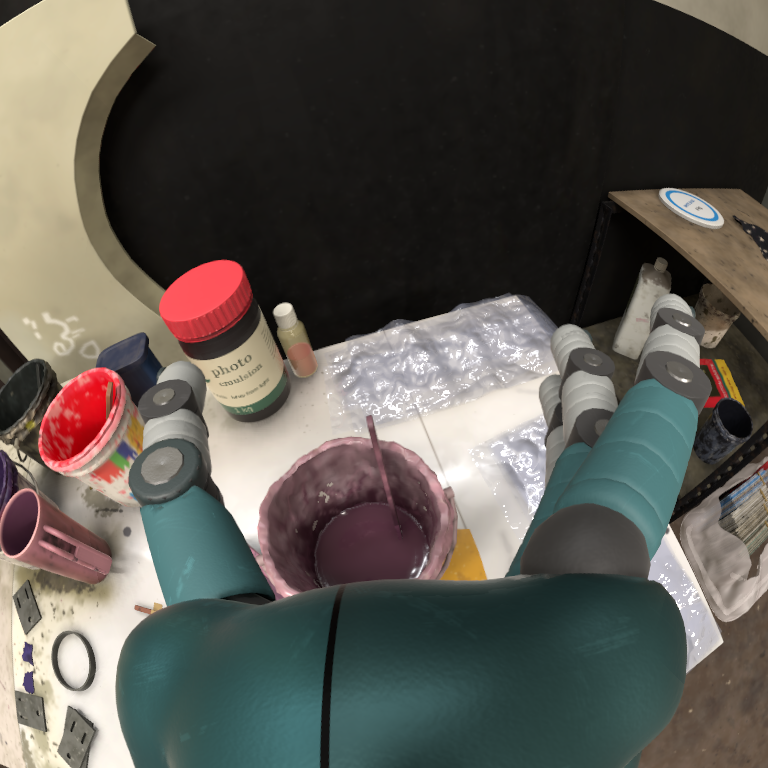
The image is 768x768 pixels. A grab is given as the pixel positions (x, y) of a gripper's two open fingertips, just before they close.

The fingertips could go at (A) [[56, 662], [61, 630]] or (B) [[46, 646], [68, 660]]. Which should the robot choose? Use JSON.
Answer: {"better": "B", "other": "finger_hits_object"}

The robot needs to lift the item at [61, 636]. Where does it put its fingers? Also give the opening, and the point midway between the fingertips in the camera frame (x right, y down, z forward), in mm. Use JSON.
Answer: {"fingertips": [[65, 692], [67, 625]], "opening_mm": 87, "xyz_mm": [-378, 327, 273]}

